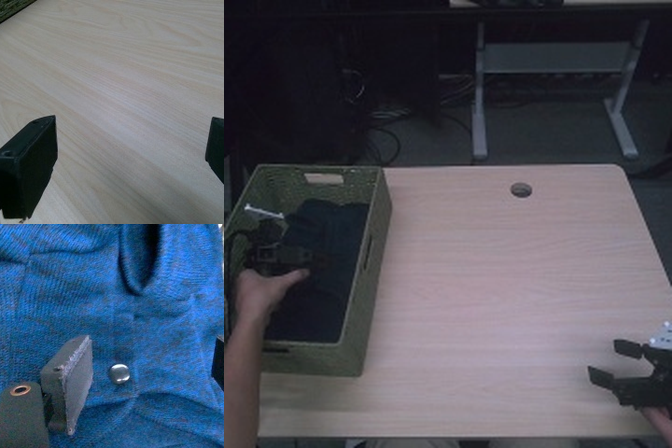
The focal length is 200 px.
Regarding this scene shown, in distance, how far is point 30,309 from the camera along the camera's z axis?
116mm

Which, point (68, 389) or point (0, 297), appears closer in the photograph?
point (68, 389)

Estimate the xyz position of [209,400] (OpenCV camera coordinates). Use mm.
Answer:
(67, 45, 133)

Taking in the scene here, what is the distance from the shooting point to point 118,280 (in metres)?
0.123

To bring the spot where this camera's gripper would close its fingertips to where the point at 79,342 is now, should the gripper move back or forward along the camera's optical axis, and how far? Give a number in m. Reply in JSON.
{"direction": "back", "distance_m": 0.023}

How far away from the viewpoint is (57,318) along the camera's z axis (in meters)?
0.118

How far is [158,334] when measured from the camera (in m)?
0.135

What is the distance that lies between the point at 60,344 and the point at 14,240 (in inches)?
2.29

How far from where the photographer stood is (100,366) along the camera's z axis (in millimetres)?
120

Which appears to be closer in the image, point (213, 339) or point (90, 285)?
point (90, 285)

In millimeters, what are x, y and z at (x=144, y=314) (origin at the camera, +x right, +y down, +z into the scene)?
(22, -14, 132)

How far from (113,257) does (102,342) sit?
0.166ft

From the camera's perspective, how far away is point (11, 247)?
0.108m

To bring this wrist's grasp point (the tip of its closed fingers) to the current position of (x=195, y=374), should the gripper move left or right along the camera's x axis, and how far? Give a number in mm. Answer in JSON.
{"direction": "right", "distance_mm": 35}

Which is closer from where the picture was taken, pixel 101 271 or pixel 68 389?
pixel 68 389

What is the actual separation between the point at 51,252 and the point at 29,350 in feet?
0.178

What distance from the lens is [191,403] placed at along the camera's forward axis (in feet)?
0.421

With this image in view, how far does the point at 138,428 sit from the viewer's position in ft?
0.393

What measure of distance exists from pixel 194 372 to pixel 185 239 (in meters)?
0.089

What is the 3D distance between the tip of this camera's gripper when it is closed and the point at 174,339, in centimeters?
3.4

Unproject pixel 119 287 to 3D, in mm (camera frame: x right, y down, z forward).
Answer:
(5, -29, 124)

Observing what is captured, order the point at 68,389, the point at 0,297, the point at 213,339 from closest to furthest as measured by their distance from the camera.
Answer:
the point at 68,389, the point at 0,297, the point at 213,339

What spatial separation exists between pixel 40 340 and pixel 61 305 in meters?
0.022

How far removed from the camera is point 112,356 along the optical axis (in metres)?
0.123

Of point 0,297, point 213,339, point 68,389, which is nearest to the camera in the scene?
point 68,389

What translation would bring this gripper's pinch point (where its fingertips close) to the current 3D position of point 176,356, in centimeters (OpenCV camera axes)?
(2.1, 0.8, 2.5)

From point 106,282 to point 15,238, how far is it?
0.051 m
